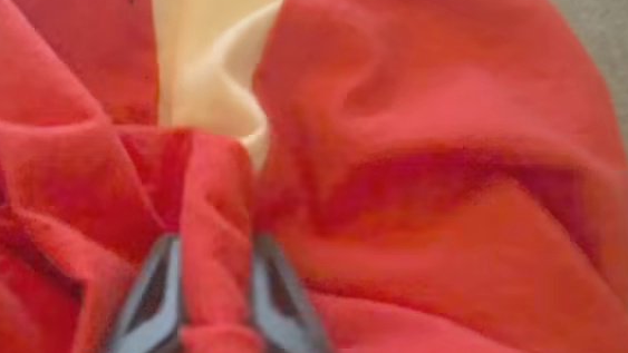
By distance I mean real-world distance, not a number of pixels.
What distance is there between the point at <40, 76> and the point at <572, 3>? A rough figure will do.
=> roughly 6 inches
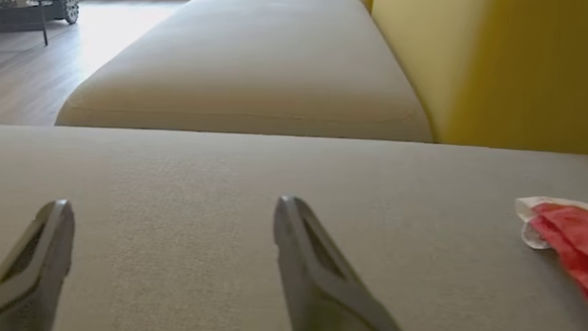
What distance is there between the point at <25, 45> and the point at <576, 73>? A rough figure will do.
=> roughly 96 inches
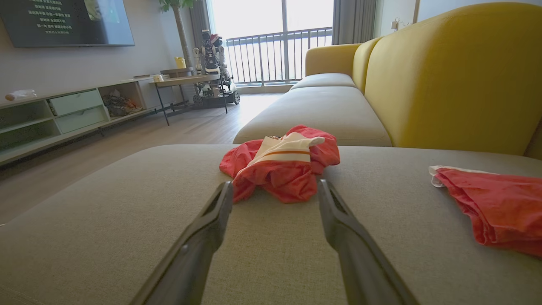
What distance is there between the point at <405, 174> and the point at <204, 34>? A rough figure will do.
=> roughly 119 inches
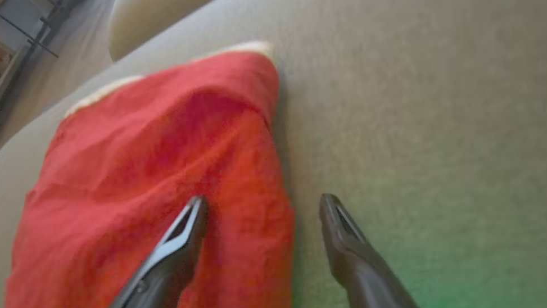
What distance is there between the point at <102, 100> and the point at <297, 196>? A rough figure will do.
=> roughly 5 inches
